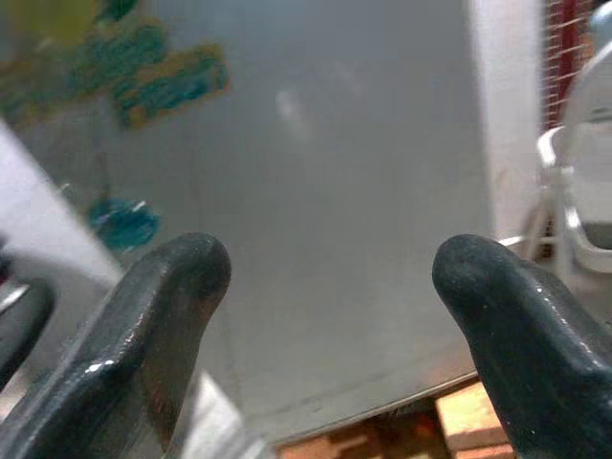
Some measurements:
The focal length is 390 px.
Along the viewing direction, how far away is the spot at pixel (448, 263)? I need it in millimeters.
95 mm

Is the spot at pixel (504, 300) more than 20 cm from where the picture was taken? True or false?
false

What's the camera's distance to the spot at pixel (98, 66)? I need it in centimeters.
31.8 cm

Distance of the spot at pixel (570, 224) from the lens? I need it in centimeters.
67.9 cm

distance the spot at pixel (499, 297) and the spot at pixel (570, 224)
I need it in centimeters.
73.8 cm

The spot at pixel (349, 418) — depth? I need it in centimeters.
64.9 cm

